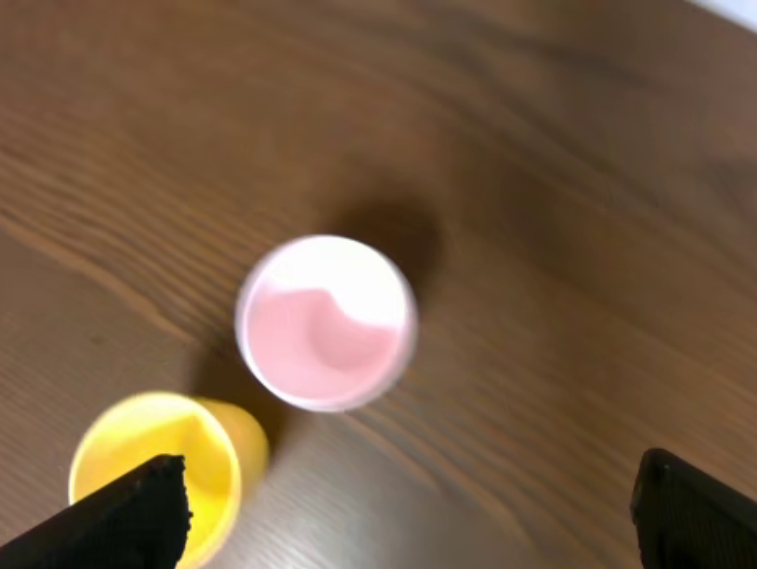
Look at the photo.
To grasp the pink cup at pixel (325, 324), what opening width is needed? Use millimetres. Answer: 83
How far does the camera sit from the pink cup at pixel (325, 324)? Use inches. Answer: 11.0
